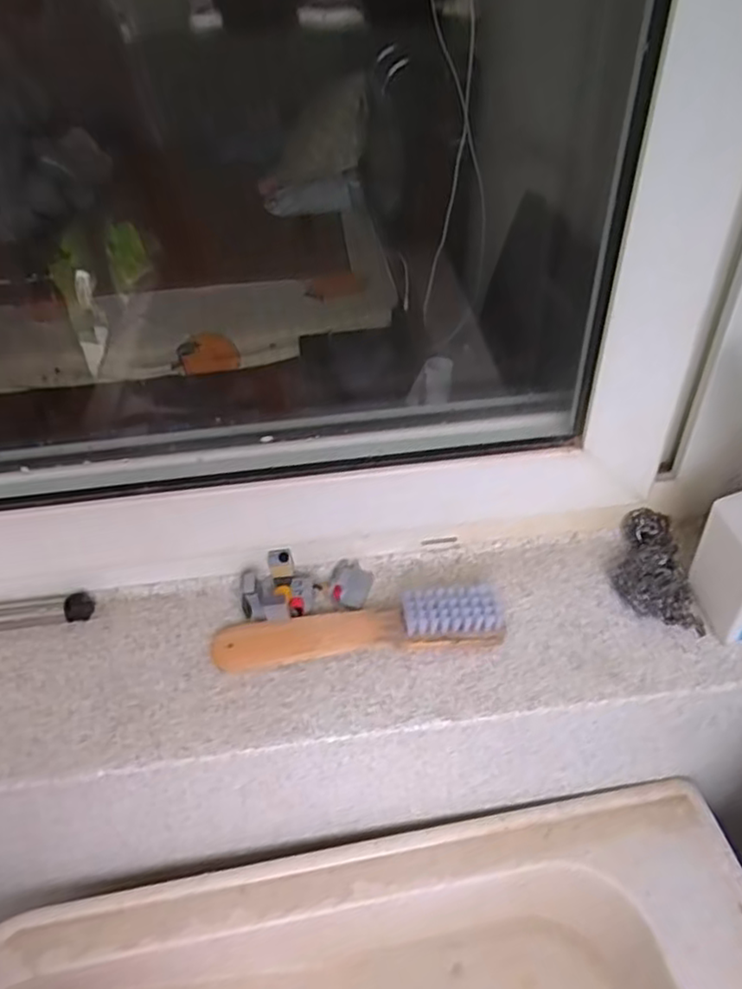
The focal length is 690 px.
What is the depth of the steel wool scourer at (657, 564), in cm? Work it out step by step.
Edge pixels: (634, 509), (671, 625)
Physical size across the line of sight: about 9.1 cm
Size in pixels = sqrt((671 - 634)^2 + (625 - 509)^2) = 122 px
Depth = focal length * physical size / size in pixels = 690 * 9.1 / 122 = 51.5 cm
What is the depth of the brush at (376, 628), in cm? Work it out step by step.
Edge pixels: (210, 644), (503, 611)
Physical size across the line of sight: about 20.7 cm
Size in pixels = sqrt((503 - 210)^2 + (644 - 611)^2) = 295 px
Depth = focal length * physical size / size in pixels = 690 * 20.7 / 295 = 48.4 cm
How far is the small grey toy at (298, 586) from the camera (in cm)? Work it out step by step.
Edge pixels: (239, 592), (374, 577)
Physical size across the line of sight: about 10.1 cm
Size in pixels = sqrt((374 - 239)^2 + (592 - 577)^2) = 136 px
Depth = focal length * physical size / size in pixels = 690 * 10.1 / 136 = 51.2 cm
